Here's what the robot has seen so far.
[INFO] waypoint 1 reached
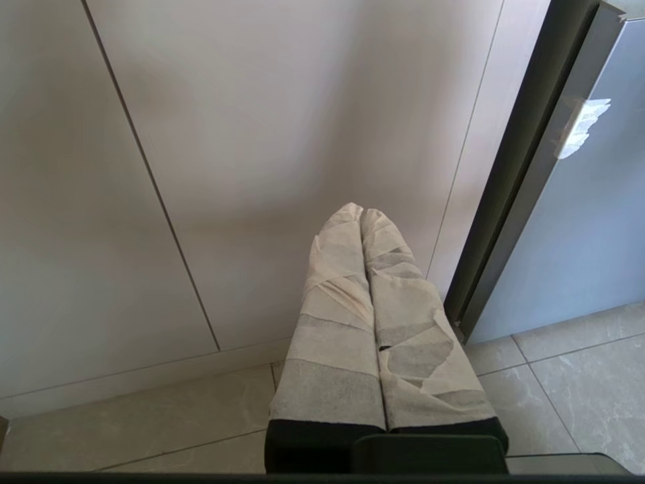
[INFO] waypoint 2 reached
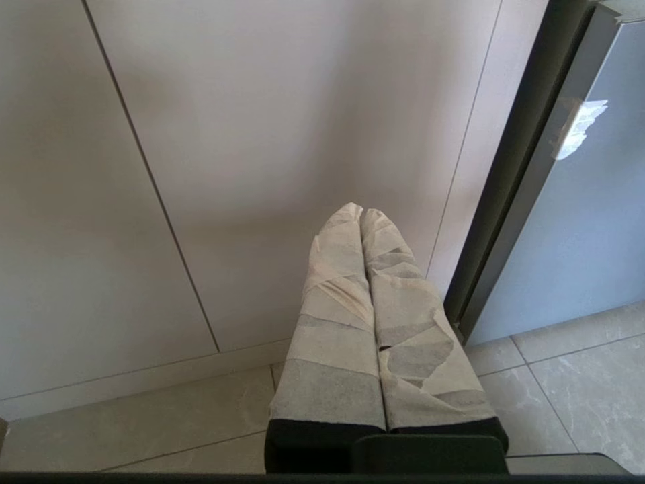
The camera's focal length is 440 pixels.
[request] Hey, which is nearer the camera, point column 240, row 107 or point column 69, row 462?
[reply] point column 240, row 107
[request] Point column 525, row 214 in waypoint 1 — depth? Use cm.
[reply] around 71.8 cm
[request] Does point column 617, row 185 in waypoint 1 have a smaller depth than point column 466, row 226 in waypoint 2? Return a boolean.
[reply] true
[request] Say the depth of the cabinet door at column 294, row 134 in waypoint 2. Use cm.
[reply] around 56.8 cm
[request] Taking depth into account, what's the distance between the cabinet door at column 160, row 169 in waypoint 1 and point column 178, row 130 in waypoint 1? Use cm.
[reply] around 6.1 cm
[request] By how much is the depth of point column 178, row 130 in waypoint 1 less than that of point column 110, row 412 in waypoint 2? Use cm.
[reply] 43.3 cm
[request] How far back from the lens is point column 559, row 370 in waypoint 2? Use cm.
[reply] around 102.9 cm
